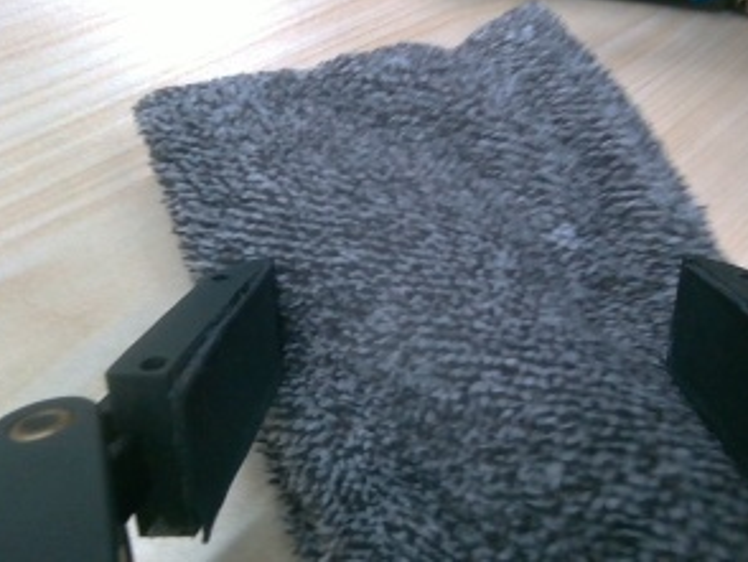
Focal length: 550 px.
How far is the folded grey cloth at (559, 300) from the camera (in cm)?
10.7
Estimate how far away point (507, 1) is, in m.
0.177
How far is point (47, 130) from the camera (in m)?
0.137
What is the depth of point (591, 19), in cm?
17.7
